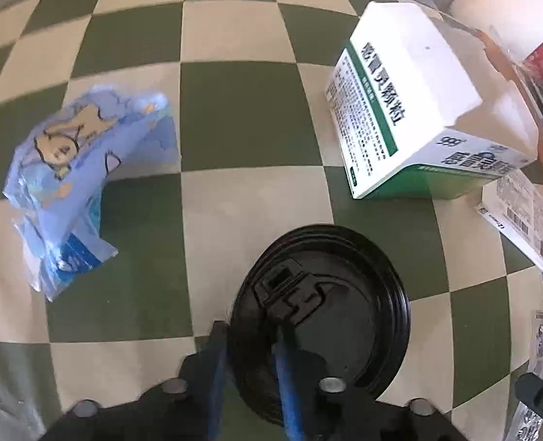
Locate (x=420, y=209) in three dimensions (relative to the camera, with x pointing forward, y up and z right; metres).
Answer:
(0.193, 0.010, 0.107)

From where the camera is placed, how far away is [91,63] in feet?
0.56

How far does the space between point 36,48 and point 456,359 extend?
42.8 centimetres

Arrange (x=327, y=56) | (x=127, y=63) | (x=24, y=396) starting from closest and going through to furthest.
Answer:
(x=24, y=396) → (x=127, y=63) → (x=327, y=56)

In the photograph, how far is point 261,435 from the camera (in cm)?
13.0

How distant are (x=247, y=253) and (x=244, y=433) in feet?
0.33

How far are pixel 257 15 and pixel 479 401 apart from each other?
1.251 feet

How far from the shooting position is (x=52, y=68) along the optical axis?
0.540ft

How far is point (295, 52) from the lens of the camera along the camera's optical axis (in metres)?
0.21

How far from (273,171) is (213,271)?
0.07 meters

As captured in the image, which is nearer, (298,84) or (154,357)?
(154,357)

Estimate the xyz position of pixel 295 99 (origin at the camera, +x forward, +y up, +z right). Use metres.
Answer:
(0.195, 0.085, 0.018)

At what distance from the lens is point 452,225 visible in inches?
7.81

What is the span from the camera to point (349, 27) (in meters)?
0.24

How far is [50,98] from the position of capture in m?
0.16

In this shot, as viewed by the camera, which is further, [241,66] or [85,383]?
[241,66]

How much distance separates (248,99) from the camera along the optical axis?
18.6 centimetres
